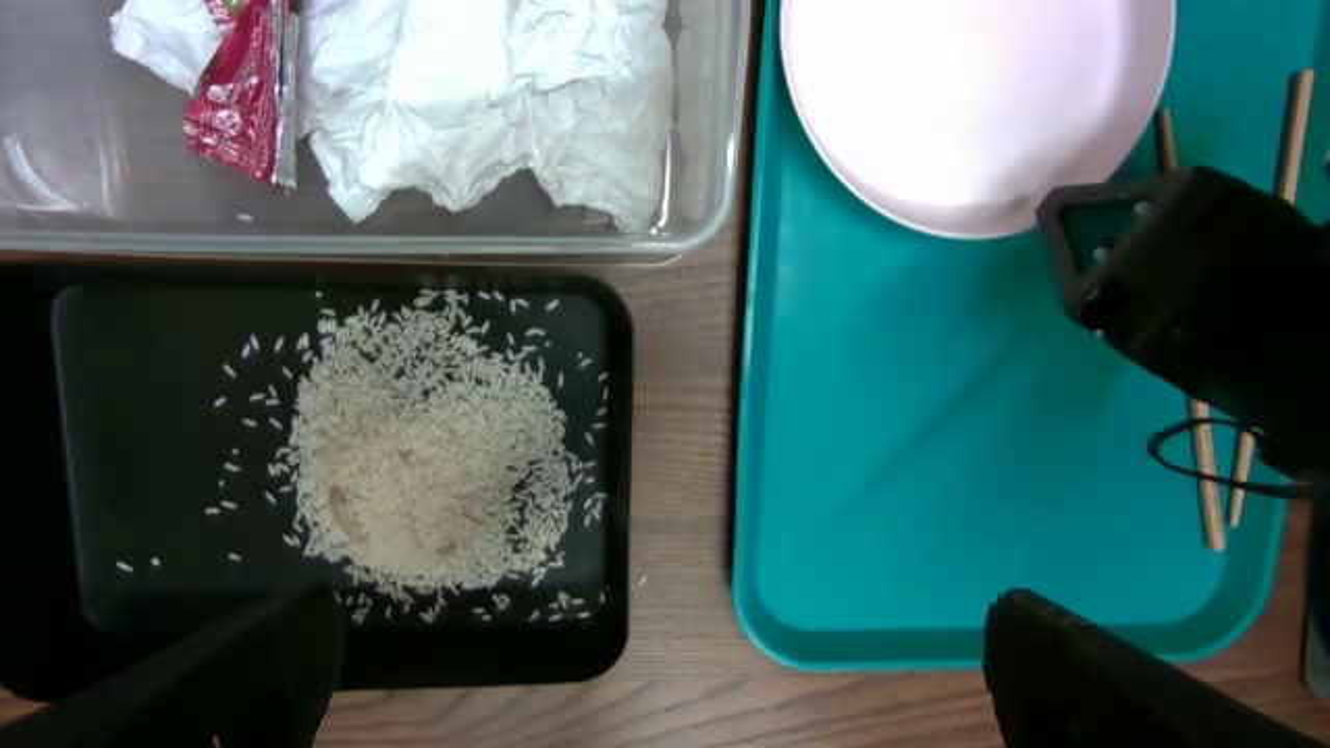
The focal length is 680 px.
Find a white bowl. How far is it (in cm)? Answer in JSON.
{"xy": [977, 102], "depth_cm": 32.6}
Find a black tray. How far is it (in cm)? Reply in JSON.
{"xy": [146, 323], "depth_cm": 30.4}
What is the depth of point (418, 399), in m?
0.319
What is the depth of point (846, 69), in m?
0.316
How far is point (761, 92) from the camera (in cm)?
31.2
